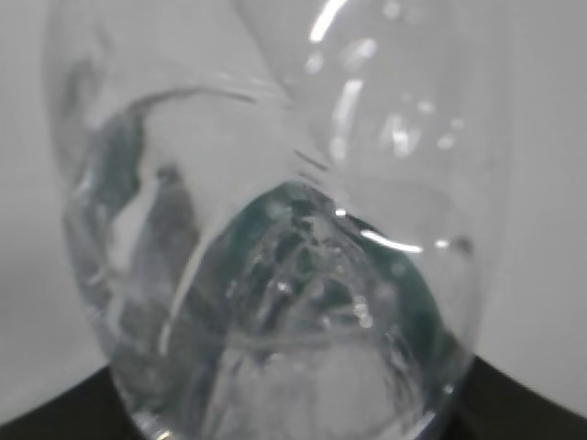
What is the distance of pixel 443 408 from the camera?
0.218 ft

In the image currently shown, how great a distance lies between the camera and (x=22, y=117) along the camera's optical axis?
216 mm

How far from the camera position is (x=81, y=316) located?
0.643ft

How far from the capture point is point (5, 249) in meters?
0.18

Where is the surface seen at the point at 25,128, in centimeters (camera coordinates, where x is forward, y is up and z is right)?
(21.4, 3.5, -12.8)

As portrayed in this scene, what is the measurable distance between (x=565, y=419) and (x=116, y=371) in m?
0.07

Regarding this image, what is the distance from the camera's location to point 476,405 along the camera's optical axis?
6.6 centimetres

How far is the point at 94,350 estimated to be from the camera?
0.636 feet

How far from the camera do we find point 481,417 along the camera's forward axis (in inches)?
2.44

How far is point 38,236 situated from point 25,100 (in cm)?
7.3

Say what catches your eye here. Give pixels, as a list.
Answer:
- bottle [274, 276]

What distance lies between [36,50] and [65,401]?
9.11 inches

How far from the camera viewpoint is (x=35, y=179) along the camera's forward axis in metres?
0.21

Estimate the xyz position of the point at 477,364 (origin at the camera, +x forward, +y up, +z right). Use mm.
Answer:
(77, -27, 31)
